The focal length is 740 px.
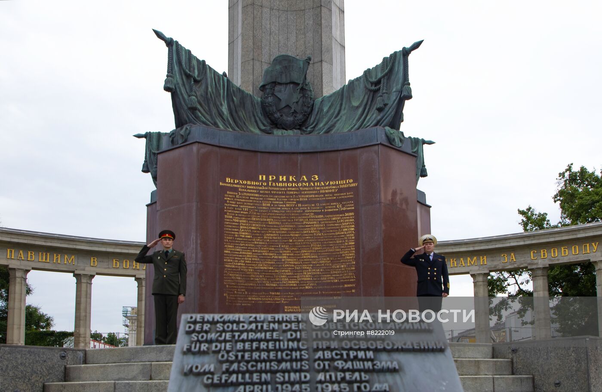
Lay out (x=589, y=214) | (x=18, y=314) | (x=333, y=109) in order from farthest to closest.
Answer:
(x=589, y=214) → (x=18, y=314) → (x=333, y=109)

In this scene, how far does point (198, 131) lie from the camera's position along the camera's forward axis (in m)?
16.4

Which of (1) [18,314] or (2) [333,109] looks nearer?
(2) [333,109]

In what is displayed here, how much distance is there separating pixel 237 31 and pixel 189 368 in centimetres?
1299

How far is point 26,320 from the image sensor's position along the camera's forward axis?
182ft

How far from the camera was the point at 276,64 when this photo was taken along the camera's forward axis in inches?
739

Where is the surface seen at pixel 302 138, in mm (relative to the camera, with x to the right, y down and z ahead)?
(35, -1319, 17047)

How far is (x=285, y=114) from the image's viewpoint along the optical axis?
1819 centimetres

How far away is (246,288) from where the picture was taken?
15430 mm

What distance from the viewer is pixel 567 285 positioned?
43219 mm

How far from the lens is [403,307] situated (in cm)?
1531

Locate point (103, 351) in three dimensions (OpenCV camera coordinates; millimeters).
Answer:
(-3536, 2795, 13305)

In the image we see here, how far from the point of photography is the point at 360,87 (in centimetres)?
1828

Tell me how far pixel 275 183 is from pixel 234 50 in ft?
19.1

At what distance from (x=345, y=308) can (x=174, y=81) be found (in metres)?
6.39

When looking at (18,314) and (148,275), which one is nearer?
(148,275)

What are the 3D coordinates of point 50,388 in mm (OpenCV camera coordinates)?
(-4225, 3247, 12492)

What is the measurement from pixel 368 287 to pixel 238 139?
442cm

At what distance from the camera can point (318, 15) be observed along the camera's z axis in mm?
20047

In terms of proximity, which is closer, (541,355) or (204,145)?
(541,355)

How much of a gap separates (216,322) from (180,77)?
8.14 metres

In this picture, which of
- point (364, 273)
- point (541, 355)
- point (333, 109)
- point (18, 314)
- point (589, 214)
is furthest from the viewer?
point (589, 214)

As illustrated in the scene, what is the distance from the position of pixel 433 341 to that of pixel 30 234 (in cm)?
2954
